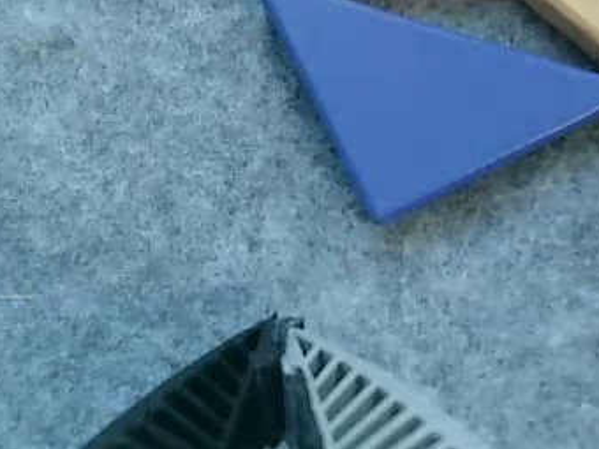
Q: What's the straight distance from the spot at (372, 173) over to the spot at (101, 141)? In centimeters, please.
A: 5.0
Q: Which is nearer in depth, the spot at (101, 141) or the spot at (252, 354)?
A: spot at (252, 354)
Q: What is the Euclidean distance between the spot at (469, 222) and the spot at (187, 108)? In centimeters, please.
A: 5.3
Q: What is the distance between the spot at (561, 212) and the spot at (32, 402), measured point to point? In centimeters, please.
A: 9.6
Q: Depth reading at the spot at (561, 212)? In centimeters, please.
A: 13.0
Q: What is the distance between the camera and the spot at (187, 108)? In centimeters, please.
A: 14.1
Q: what is distance of the spot at (32, 402) to the camera
In centimeters, please.
A: 14.0
